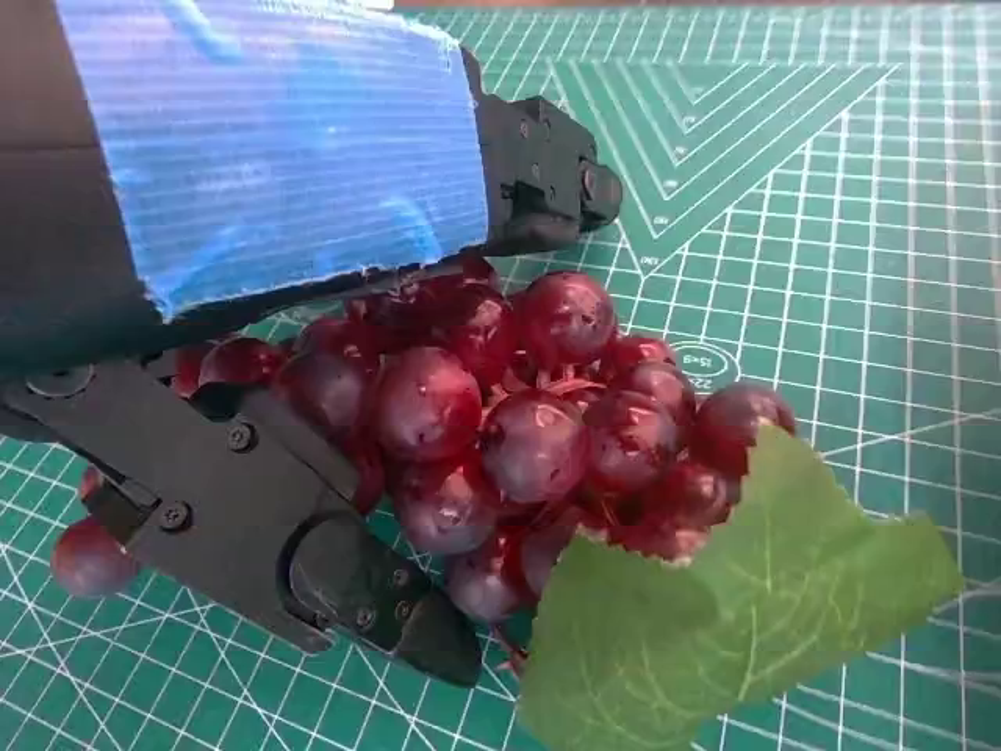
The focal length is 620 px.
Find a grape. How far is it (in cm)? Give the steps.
Position in the image: (516, 424)
Edges: (534, 390), (534, 503)
Size in the image = 503 - 390 = 113 px
True size ≈ 2.0 cm
Distance from the camera = focal length · true size / size in the image = 620 · 2.0 / 113 = 11.0 cm
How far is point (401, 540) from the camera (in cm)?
14.2
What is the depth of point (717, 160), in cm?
19.8
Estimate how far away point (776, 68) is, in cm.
22.2
